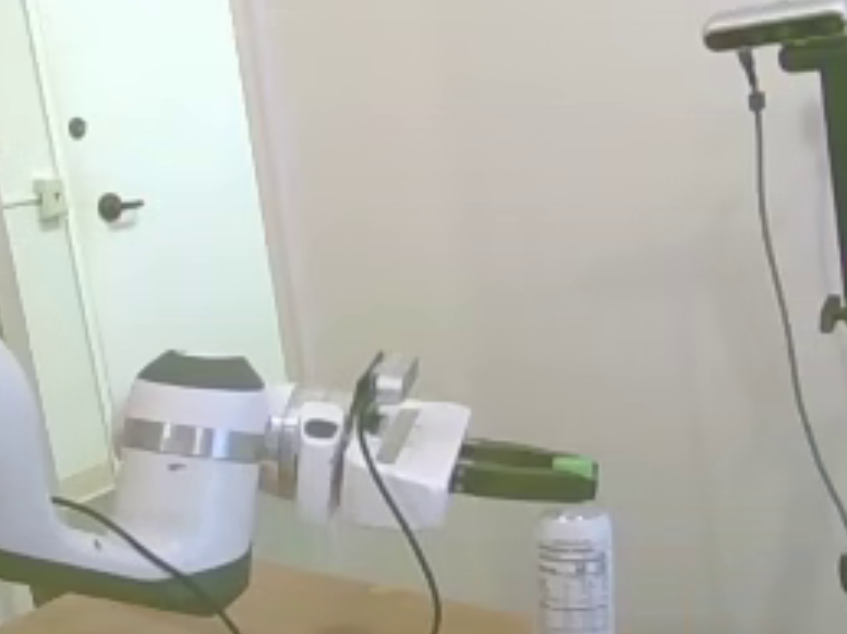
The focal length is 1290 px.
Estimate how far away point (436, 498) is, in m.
0.85
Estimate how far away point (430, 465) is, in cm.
87.9
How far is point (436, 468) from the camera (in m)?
0.87
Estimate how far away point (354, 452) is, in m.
0.87
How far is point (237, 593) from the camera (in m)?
0.86
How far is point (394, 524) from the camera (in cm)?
86.2
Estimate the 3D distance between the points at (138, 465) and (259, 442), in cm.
8.2
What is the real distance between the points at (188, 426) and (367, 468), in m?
0.12
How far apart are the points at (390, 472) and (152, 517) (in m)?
0.16
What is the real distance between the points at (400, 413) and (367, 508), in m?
0.16
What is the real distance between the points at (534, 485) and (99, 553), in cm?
31.0
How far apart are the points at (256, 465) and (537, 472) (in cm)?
20.0
